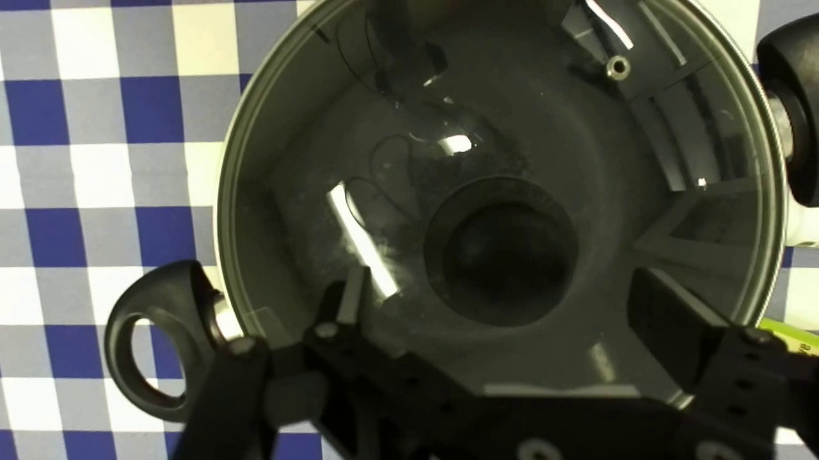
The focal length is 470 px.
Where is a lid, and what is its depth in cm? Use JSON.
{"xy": [501, 149], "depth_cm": 30.0}
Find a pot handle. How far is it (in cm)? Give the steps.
Location: (169, 298)
Edges: (134, 403), (191, 260)
Apparent span = √((191 - 134)² + (403 - 260)²) = 154 px
True span ≈ 7.4 cm
Depth = focal length × true span / apparent span = 470 × 7.4 / 154 = 22.6 cm
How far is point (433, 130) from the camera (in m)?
0.299
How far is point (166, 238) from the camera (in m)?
0.333
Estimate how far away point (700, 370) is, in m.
0.125
